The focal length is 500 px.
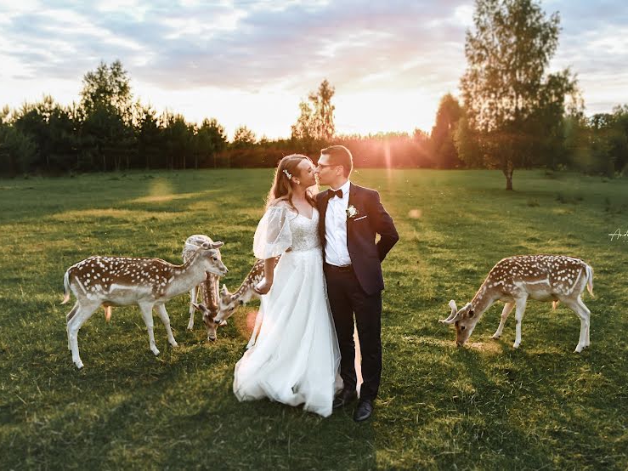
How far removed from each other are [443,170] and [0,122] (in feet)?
175

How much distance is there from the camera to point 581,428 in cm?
583

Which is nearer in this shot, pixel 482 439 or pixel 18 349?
pixel 482 439

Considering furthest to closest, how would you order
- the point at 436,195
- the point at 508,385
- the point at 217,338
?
the point at 436,195 → the point at 217,338 → the point at 508,385

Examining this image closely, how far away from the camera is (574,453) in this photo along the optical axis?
5363 mm

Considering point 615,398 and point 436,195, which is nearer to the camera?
point 615,398

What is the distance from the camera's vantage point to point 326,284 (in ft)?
20.0

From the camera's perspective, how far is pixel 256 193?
3230cm

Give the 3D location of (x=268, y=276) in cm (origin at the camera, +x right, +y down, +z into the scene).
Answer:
(-56, 51, 616)

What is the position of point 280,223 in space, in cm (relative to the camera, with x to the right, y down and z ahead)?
(-40, -14, 589)

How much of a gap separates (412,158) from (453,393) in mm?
67350

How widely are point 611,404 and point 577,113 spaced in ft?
129

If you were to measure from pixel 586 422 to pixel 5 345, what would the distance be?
28.1ft

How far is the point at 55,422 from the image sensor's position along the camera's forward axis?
586cm

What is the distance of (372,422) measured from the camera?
5944mm

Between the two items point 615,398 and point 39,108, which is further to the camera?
point 39,108

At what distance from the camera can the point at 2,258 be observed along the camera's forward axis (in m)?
14.6

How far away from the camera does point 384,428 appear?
19.1 feet

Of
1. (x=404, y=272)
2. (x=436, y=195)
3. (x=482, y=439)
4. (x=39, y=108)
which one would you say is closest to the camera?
(x=482, y=439)

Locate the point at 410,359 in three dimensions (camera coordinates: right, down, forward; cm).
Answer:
(151, 193, 775)

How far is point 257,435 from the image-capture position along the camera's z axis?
5.58 meters

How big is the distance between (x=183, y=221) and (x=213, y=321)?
12.7 m

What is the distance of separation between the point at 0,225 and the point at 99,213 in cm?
398
